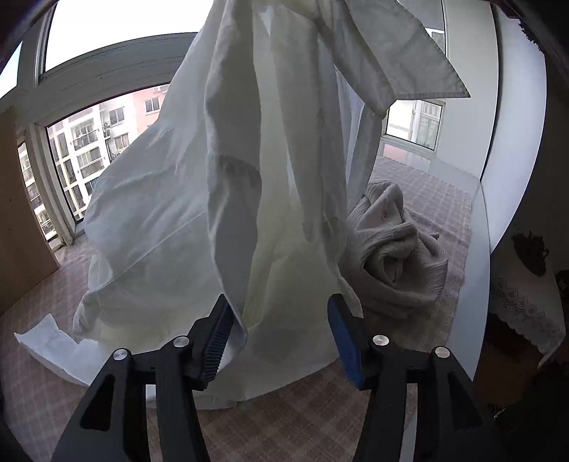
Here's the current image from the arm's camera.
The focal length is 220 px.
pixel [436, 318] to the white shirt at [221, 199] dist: 28.8 cm
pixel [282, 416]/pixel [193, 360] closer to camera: Pixel [193, 360]
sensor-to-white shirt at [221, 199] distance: 7.7 cm
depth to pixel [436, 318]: 21.8 cm
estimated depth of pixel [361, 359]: 6.2 cm
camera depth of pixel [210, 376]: 6.4 cm
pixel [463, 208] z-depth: 44.8 cm
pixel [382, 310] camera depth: 22.8 cm
